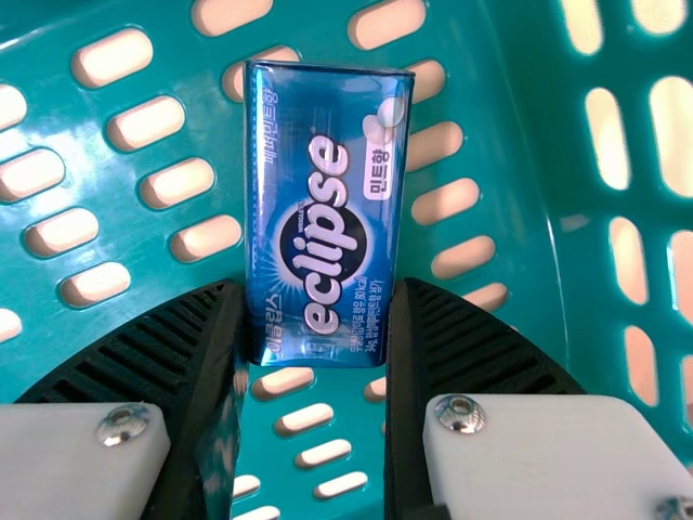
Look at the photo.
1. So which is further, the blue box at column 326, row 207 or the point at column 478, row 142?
The point at column 478, row 142
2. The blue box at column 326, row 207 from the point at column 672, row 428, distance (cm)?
Roughly 12.0 centimeters
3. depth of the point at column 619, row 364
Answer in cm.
Roughly 13.5 centimeters
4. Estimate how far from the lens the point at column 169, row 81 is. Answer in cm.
Roughly 11.7 centimeters
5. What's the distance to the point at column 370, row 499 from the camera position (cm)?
Roughly 17.1 centimeters
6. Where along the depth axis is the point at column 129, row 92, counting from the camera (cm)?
Roughly 11.7 centimeters
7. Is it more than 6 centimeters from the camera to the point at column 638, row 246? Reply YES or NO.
YES
